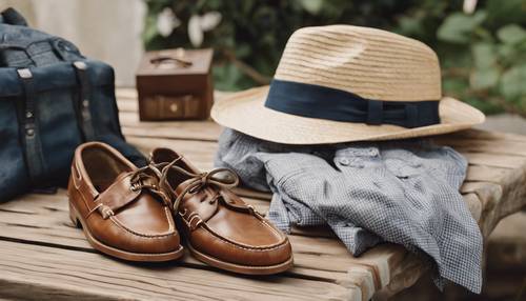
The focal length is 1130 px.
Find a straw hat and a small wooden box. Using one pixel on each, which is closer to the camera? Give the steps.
Straw hat: pixel (348, 91), depth ≈ 145.8 cm
Small wooden box: pixel (175, 84), depth ≈ 170.1 cm
Comparison: 145.8 < 170.1
Closer to the camera: straw hat
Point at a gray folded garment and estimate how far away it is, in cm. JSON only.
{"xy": [367, 196], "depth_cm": 129.0}
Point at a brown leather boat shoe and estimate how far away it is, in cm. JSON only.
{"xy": [220, 219], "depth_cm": 125.0}
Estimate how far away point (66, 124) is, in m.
1.475
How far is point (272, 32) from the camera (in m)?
2.283
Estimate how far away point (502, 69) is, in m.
2.126
